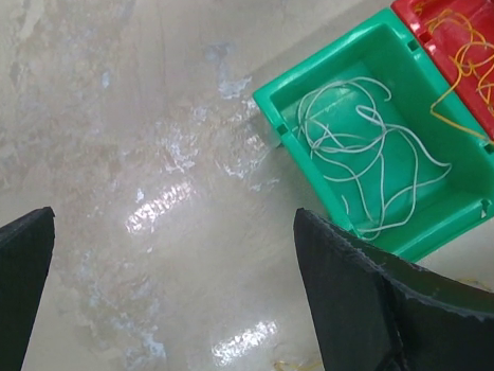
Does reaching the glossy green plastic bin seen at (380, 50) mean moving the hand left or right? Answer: right
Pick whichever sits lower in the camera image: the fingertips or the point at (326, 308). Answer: the point at (326, 308)
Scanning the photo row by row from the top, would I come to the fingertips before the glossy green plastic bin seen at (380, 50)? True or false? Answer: false
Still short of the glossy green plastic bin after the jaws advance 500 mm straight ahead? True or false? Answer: false
